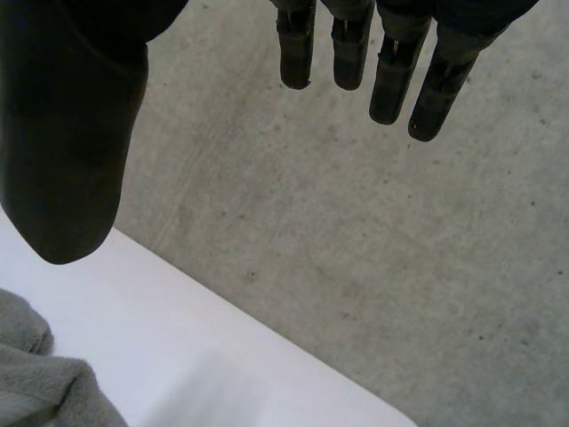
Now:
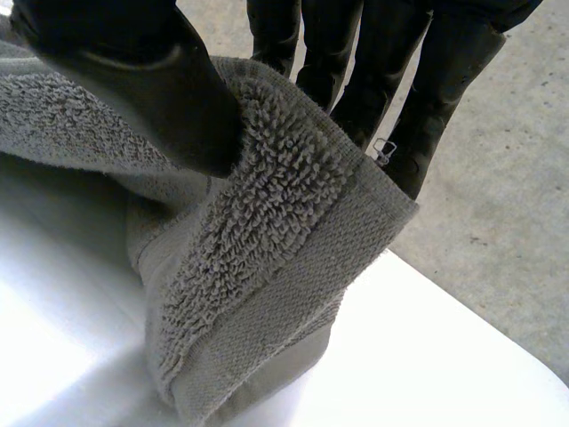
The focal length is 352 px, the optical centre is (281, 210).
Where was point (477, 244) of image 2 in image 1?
[348, 319]
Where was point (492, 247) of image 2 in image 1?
[360, 321]
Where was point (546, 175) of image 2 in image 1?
[395, 258]
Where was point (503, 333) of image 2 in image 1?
[375, 393]
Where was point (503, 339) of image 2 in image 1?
[375, 403]
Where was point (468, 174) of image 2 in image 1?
[334, 259]
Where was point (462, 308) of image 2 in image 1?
[341, 379]
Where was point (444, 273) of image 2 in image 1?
[323, 347]
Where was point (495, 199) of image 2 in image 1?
[358, 280]
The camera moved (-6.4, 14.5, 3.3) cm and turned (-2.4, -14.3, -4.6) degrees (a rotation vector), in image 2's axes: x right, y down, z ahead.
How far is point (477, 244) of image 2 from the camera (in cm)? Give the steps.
Same point in image 1: (348, 319)
Lens distortion: small
Corrected for the turn = (348, 319) rotated by (2.4, 14.3, 4.6) degrees = (435, 320)
Shift in y = 320 - 244 = 76 px
Pixels from centre = 320 - 210 = 110 px
Depth = (focal length · move down - pixels from centre · move ahead) / shift = (352 · 14.5 - 110 · 3.3) / 76 = (5104 - 363) / 76 = 4741 / 76 = 62.4 cm
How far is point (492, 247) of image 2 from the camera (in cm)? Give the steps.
Same point in image 1: (360, 321)
Lens distortion: small
Corrected for the turn = (360, 321) rotated by (2.4, 14.3, 4.6) degrees = (448, 324)
Shift in y = 324 - 247 = 77 px
Pixels from centre = 324 - 210 = 114 px
Depth = (focal length · move down - pixels from centre · move ahead) / shift = (352 · 14.5 - 114 · 3.3) / 77 = (5104 - 376.2) / 77 = 4727.8 / 77 = 61.4 cm
